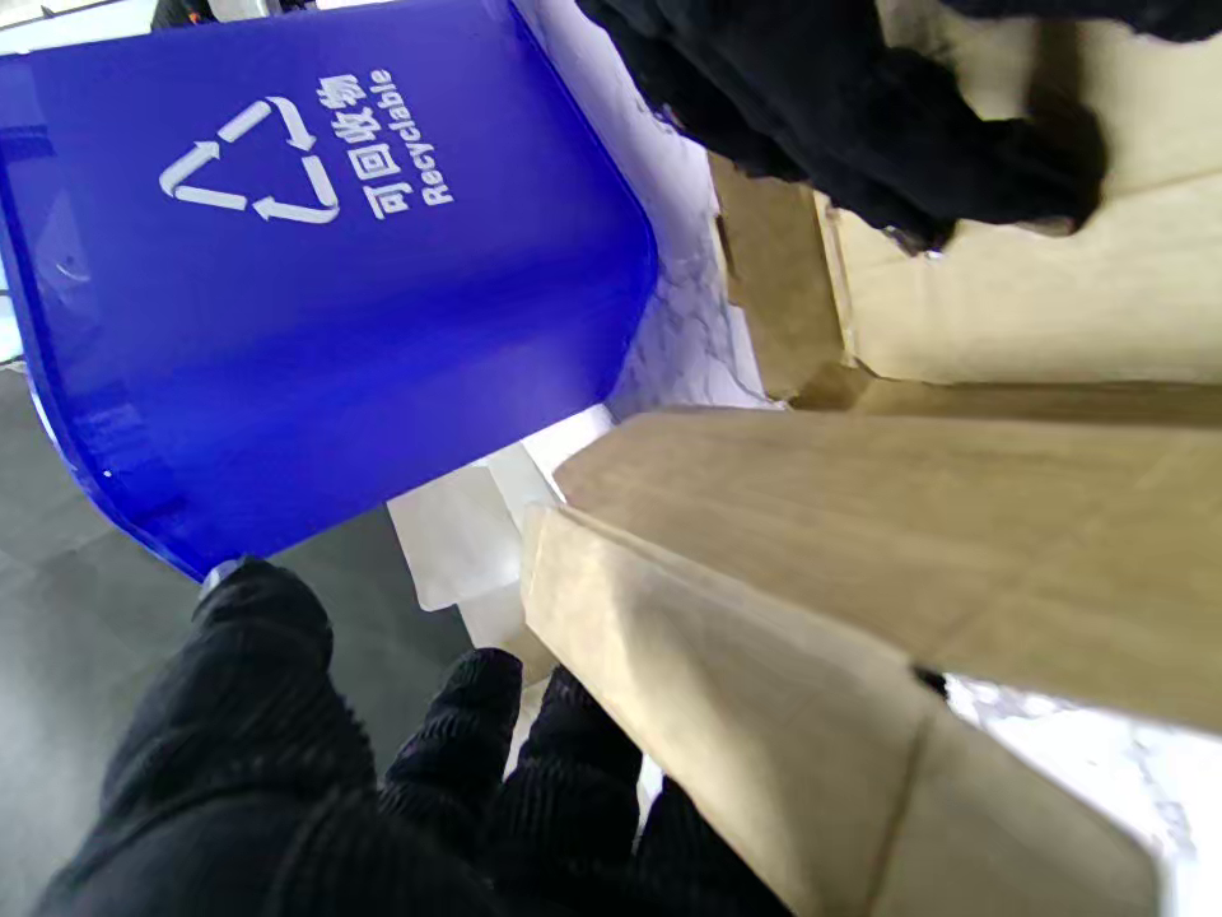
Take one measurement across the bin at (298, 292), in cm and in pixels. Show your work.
Physical size ~ 24.7 cm
Opposite edges: (18, 325), (623, 175)
Apparent size = sqrt((623 - 18)**2 + (325 - 175)**2) = 623 px
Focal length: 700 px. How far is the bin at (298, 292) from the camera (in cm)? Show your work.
Depth = focal length * physical size / apparent size = 700 * 24.7 / 623 = 27.8 cm
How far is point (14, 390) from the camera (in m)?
1.030
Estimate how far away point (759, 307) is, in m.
0.225
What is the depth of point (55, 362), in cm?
24.1
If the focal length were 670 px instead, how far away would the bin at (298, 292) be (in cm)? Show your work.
Depth = focal length * physical size / apparent size = 670 * 24.7 / 623 = 26.6 cm
